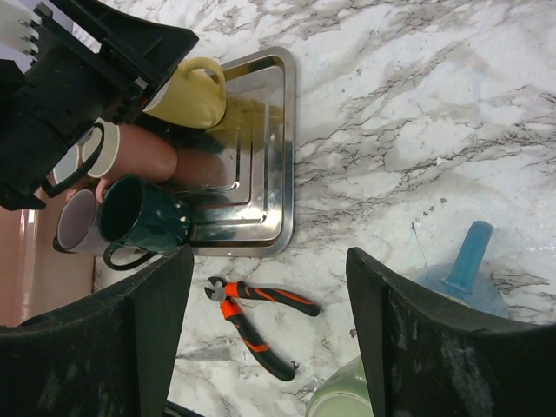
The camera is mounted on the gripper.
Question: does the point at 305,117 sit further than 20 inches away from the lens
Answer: No.

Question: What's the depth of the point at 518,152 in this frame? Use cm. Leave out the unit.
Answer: 28.6

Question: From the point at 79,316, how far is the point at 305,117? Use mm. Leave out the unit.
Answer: 356

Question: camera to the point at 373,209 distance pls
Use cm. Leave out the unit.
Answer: 34.6

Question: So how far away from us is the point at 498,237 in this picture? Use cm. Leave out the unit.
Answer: 28.7

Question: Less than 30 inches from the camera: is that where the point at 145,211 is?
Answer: Yes.

